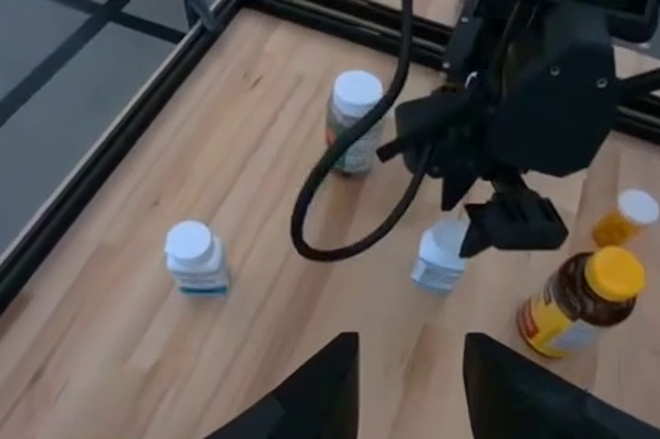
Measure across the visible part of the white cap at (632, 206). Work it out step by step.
Real size ≈ 4.4 cm
Opposite edges: (618, 206), (657, 206)
Apparent size = 657 - 618 = 39 px
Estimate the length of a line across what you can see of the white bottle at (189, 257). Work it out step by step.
Real size ≈ 5.0 cm
Opposite edges: (166, 257), (224, 257)
Apparent size = 224 - 166 = 58 px
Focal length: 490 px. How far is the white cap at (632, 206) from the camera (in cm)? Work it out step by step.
Distance = focal length * real size / apparent size = 490 * 4.4 / 39 = 55.3 cm
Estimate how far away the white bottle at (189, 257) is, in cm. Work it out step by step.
Distance = focal length * real size / apparent size = 490 * 5.0 / 58 = 42.2 cm
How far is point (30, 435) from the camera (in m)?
0.42
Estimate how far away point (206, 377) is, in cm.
45.9
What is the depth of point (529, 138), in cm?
28.9
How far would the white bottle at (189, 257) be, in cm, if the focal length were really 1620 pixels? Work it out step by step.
Distance = focal length * real size / apparent size = 1620 * 5.0 / 58 = 139.7 cm
